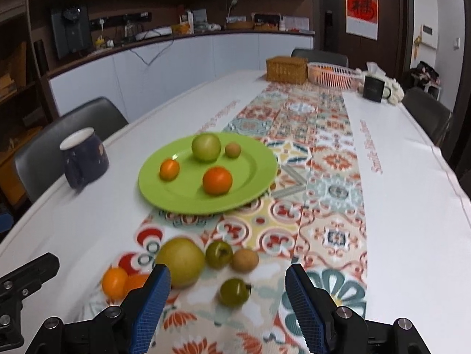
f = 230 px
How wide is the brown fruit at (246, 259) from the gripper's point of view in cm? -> 2.6
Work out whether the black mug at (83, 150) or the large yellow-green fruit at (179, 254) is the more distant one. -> black mug
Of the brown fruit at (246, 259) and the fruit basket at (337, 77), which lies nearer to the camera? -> brown fruit
